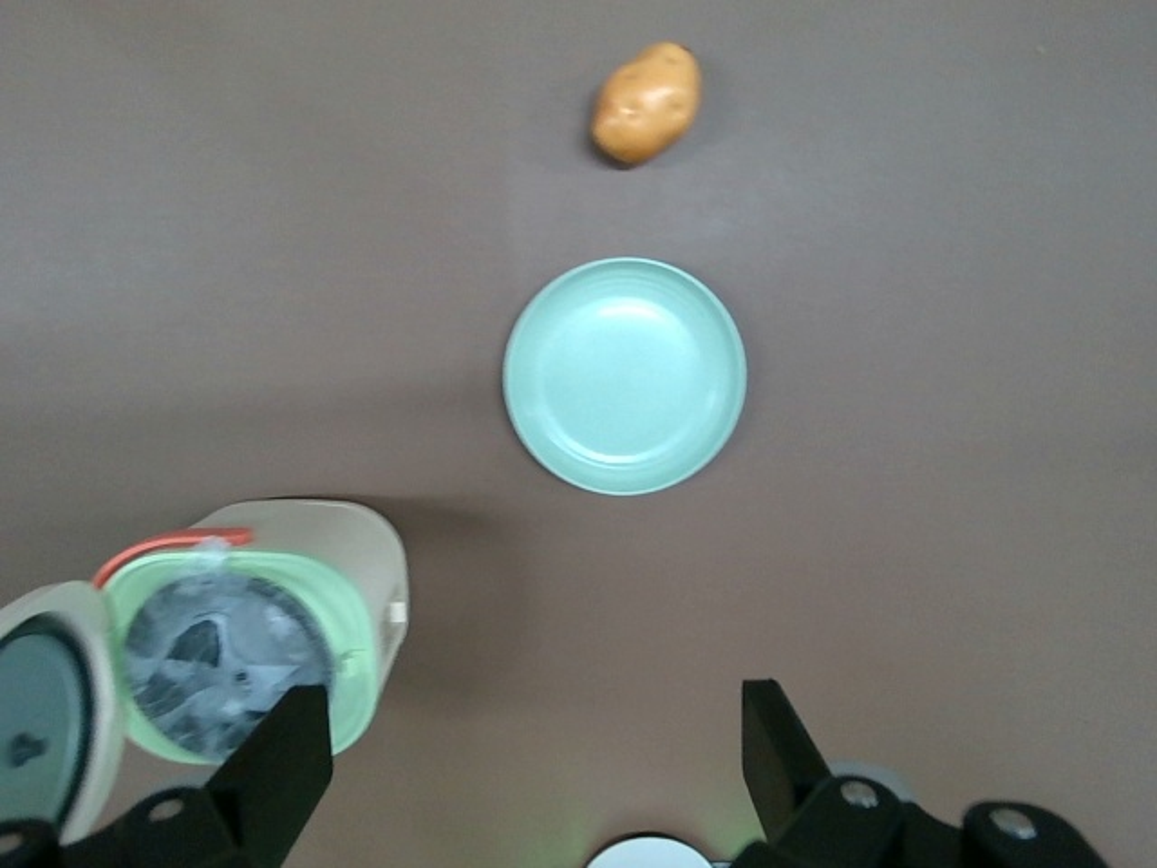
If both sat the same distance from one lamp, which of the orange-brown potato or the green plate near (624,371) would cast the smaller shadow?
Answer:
the orange-brown potato
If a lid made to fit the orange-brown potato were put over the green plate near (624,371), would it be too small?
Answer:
yes
